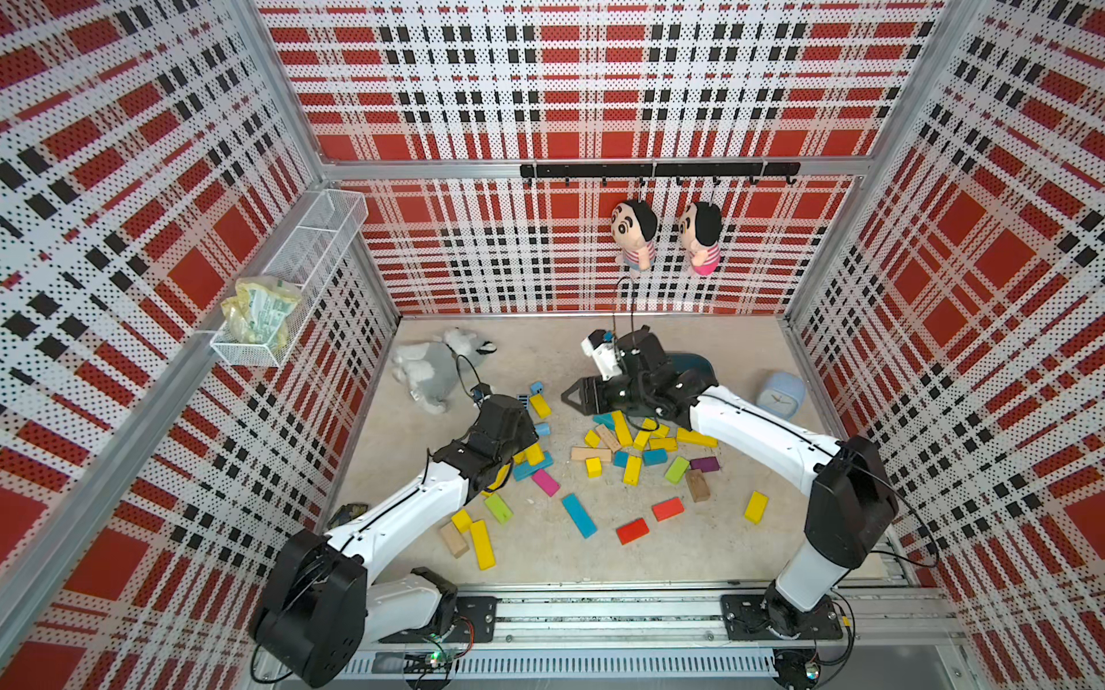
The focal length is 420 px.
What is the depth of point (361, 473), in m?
0.933
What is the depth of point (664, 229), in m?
1.073
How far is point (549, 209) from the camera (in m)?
1.022
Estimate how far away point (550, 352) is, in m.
1.149
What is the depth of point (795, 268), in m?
1.153
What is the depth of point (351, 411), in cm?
106.0
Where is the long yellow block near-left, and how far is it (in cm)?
(481, 536), 83.5 cm
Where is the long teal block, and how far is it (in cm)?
(581, 517), 87.1 cm
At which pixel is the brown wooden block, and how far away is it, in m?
(698, 486), 0.884 m
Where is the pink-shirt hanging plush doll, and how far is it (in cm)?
(701, 221), 95.6 cm
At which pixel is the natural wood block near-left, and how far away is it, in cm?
(457, 541), 81.7 cm
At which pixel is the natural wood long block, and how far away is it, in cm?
(575, 452), 95.2 cm
